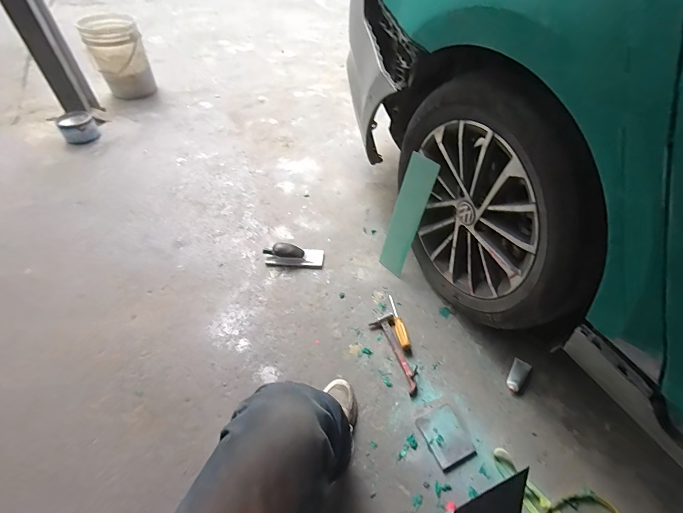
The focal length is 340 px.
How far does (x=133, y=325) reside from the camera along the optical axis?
101.8 centimetres

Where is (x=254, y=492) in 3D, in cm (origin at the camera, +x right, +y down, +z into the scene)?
(-8.6, 23.5, 33.7)

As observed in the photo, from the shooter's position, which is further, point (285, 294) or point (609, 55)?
point (285, 294)

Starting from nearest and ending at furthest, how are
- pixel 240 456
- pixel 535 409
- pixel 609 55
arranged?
pixel 240 456
pixel 609 55
pixel 535 409

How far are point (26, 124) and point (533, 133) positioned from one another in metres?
2.414

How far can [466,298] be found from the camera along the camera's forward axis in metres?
0.919

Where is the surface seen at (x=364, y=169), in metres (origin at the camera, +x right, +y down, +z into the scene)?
(0.106, -0.391, 1.527)

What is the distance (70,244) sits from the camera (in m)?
1.208

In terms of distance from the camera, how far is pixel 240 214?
4.410 feet

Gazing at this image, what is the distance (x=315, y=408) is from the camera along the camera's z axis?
1.295 ft

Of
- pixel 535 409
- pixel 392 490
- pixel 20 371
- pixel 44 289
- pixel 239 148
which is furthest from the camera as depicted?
pixel 239 148

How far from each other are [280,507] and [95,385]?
0.805 meters

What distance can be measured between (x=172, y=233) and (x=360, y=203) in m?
0.711

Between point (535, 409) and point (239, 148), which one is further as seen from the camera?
point (239, 148)

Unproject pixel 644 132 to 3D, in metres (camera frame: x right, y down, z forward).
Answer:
(0.403, -0.164, 0.435)

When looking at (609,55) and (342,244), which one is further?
(342,244)

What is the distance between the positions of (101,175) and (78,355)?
892 mm

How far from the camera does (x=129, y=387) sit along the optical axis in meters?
0.889

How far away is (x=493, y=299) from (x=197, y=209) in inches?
43.86

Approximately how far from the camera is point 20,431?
82.9 centimetres

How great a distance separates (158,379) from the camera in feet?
2.960

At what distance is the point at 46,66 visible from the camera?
1696 mm

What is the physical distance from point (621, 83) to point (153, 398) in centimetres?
111.9
